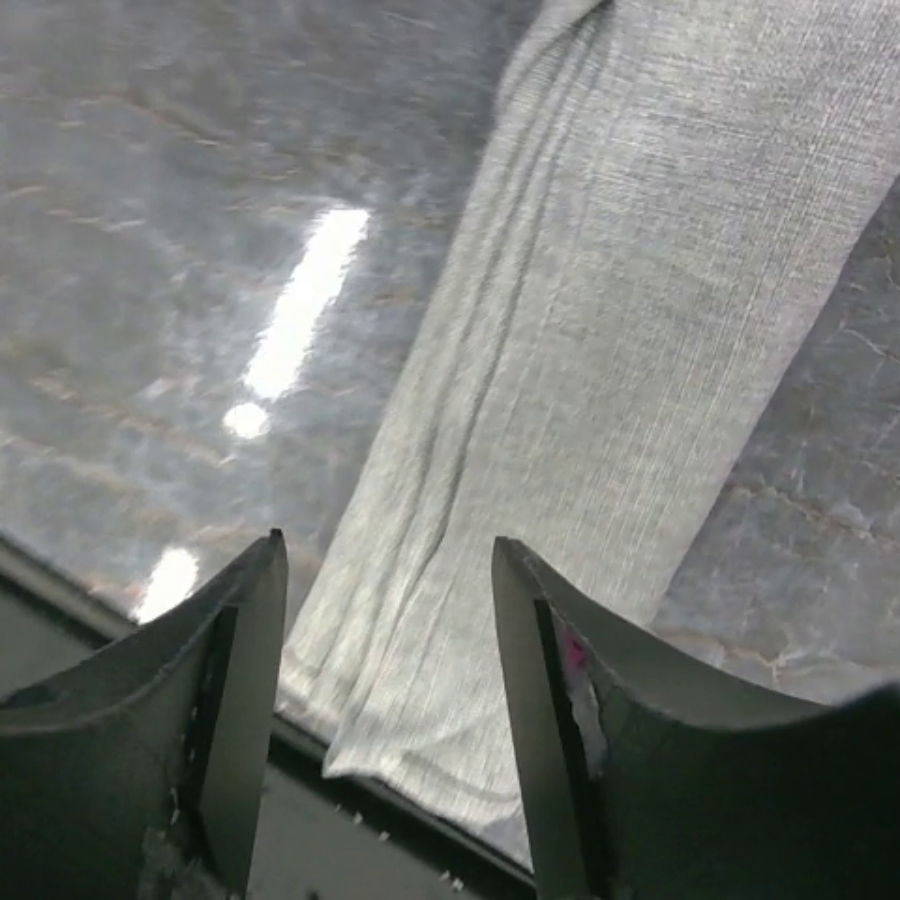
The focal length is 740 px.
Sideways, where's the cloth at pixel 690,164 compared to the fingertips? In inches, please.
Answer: 2.8 in to the right
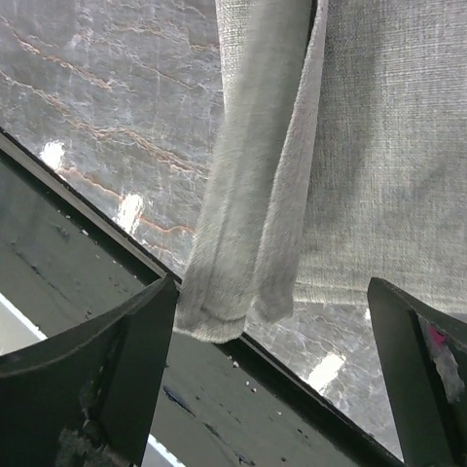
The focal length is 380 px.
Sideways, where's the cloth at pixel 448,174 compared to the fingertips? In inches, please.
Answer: 2.8 in to the right
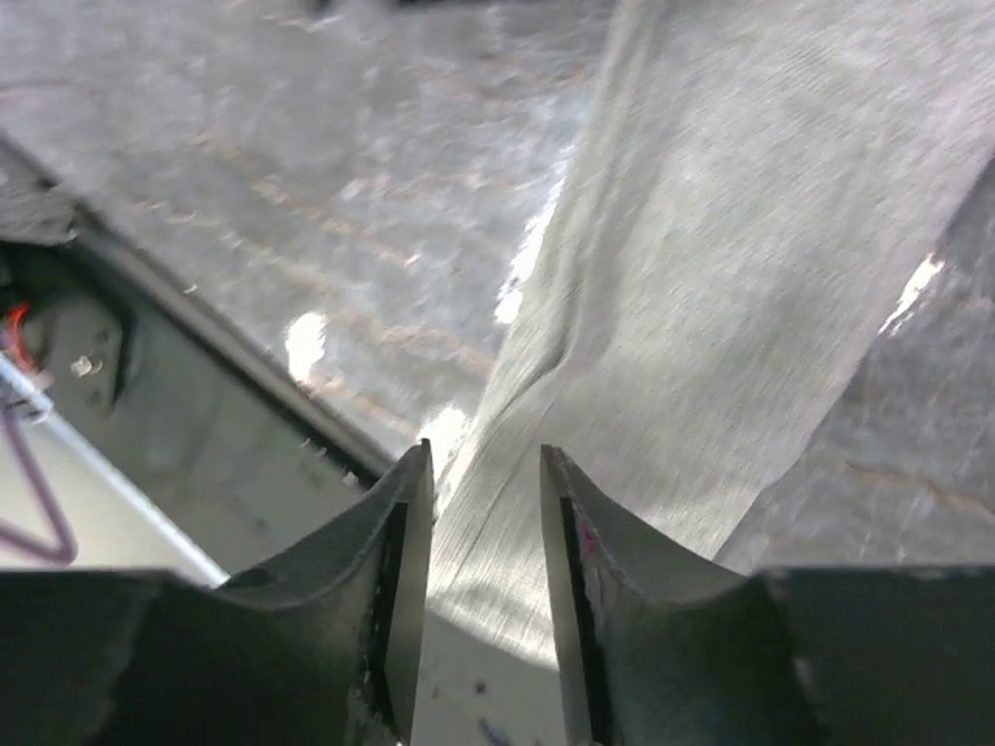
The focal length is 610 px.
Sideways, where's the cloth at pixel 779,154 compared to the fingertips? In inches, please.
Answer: 2.8 in to the right
